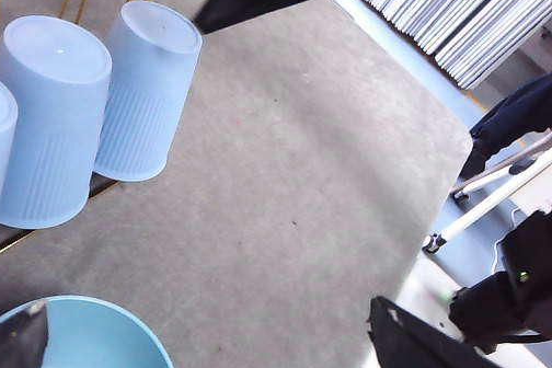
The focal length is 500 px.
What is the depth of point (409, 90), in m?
0.843
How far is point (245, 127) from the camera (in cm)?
56.7
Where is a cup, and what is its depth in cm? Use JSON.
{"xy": [54, 64], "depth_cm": 25.7}
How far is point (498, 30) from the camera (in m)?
2.964
